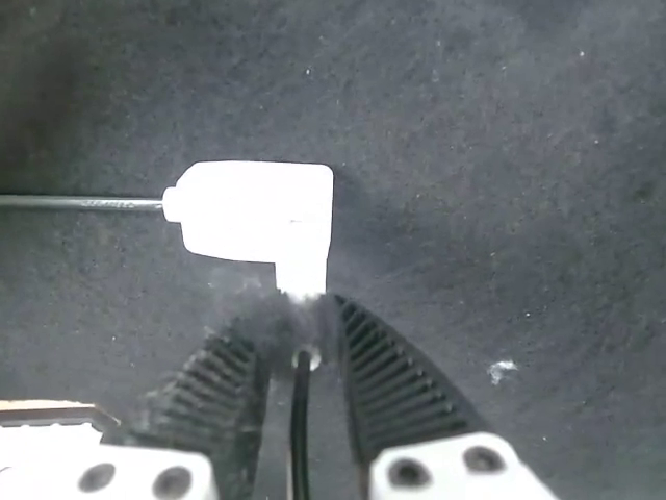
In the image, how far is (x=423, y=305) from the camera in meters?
0.185

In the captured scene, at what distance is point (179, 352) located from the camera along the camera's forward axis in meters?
0.199

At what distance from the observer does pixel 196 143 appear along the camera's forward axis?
15.9 centimetres

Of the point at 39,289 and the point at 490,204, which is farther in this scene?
the point at 39,289

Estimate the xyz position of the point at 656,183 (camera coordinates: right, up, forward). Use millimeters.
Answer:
(111, 20, 159)

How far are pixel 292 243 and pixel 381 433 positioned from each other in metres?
0.063

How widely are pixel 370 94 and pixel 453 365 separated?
0.379 ft

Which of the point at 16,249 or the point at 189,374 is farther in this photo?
the point at 16,249

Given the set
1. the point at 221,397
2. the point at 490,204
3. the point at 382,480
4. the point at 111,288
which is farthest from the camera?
the point at 111,288

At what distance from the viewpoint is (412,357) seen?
0.344 feet

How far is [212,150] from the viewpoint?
16.0 centimetres

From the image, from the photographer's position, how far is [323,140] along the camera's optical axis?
0.515 ft

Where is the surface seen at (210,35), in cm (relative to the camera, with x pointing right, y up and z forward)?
(-3.5, 6.3, 14.4)

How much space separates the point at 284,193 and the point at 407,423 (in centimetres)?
7.5

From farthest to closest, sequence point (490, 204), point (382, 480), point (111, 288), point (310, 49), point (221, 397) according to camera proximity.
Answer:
1. point (111, 288)
2. point (490, 204)
3. point (310, 49)
4. point (221, 397)
5. point (382, 480)

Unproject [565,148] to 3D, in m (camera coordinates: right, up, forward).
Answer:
(0.078, 0.031, 0.155)

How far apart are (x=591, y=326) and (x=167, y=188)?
6.67 inches

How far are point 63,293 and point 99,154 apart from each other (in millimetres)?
62

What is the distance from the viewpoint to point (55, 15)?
14.3 centimetres

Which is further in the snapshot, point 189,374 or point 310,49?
point 310,49

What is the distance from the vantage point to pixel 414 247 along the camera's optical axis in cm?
17.4

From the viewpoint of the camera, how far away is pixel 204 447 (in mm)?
83

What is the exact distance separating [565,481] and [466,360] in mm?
92
